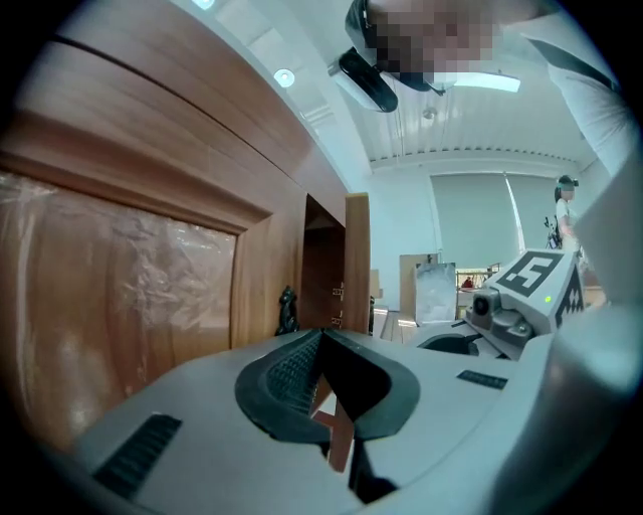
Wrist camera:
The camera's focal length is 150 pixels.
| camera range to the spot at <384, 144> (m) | 2.4 |
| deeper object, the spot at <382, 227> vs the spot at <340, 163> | spot at <340, 163> |
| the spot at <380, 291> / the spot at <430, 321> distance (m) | 1.0 |
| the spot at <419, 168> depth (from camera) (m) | 2.6 |
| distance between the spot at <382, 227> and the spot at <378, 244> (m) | 0.3 |
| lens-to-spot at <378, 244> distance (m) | 2.7 |
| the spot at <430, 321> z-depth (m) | 1.7 |
